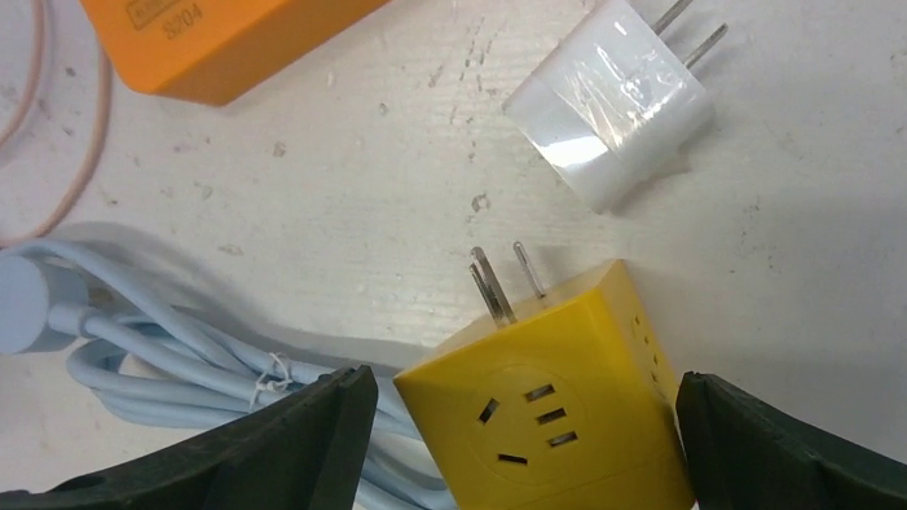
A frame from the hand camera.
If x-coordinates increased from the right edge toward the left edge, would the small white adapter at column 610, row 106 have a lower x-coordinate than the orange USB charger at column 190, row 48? yes
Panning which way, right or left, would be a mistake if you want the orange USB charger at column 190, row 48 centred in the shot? right
